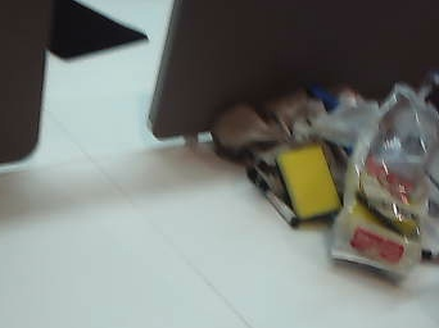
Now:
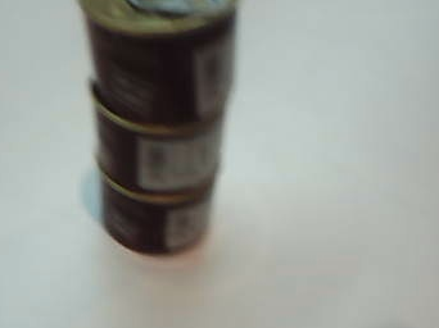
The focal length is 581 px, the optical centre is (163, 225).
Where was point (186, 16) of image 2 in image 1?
out of view
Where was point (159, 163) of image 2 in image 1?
out of view
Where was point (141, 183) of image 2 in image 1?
out of view
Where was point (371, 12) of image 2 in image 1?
out of view
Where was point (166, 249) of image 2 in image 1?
out of view
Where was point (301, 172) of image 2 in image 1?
out of view
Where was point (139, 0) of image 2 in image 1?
out of view
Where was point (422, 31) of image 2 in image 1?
out of view
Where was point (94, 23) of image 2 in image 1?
out of view
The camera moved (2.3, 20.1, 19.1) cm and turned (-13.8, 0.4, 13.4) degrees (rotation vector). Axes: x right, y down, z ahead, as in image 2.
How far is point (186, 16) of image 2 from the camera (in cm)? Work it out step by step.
Same point in image 1: out of view, so can't triangulate
Depth by eye ~ 18.2 cm
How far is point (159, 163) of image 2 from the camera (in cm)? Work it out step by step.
Same point in image 1: out of view, so can't triangulate
Depth by eye ~ 21.7 cm
